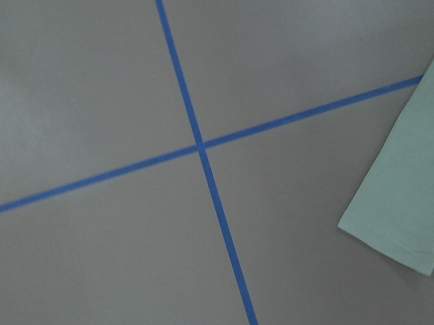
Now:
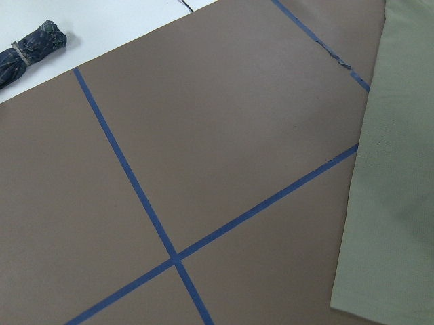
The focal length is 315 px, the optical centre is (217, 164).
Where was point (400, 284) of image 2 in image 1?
[412, 223]
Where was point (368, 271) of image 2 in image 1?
[385, 204]
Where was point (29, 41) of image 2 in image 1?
out of view
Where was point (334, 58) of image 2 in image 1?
out of view
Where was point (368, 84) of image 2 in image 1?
out of view
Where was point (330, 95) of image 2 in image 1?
[412, 12]
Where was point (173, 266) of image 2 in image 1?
[197, 152]
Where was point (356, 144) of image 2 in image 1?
[420, 75]
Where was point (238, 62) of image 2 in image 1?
out of view
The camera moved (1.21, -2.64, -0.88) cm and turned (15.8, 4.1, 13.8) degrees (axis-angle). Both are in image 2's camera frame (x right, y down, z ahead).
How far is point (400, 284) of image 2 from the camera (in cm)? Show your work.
Match in image 1: (412, 223)
Lens distortion: small
With the camera's turn undone = (412, 223) rotated by (-15.8, -4.1, -13.8) degrees = (414, 265)
Parallax in y = 265 - 284 = -19 px
Pixels from centre = 265 - 164 = 101 px
Depth = (focal length · move down - pixels from centre · move ahead) / parallax = (315 · (-2.64) - 101 · (-0.88)) / (-19) = (-831.6 - (-88.88)) / (-19) = -742.72 / (-19) = 39.1 cm
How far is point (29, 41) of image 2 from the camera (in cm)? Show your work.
Match in image 1: out of view, so can't triangulate
Estimated depth ≈ 70.4 cm
